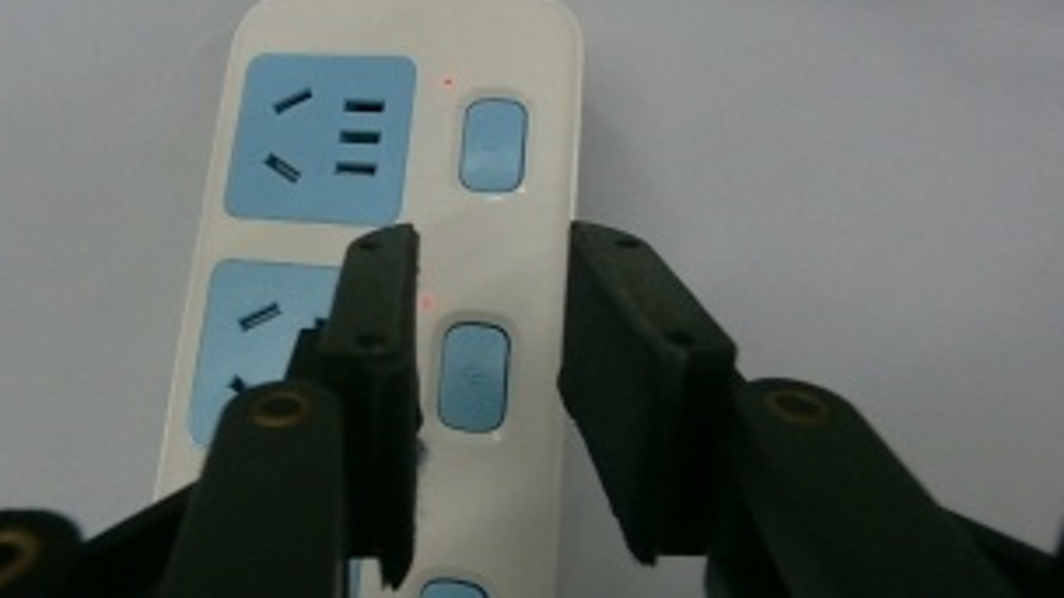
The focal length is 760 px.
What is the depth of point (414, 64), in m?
0.147
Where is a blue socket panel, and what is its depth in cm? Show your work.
Pixel: (316, 138)
Edges: (236, 133), (407, 143)
Apparent size = √((407 − 236)² + (143 − 133)²) = 171 px
Real size ≈ 3.4 cm
Depth = focal length × real size ÷ apparent size = 760 × 3.4 ÷ 171 = 15.1 cm
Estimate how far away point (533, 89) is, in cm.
14.3
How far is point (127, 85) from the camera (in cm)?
19.2
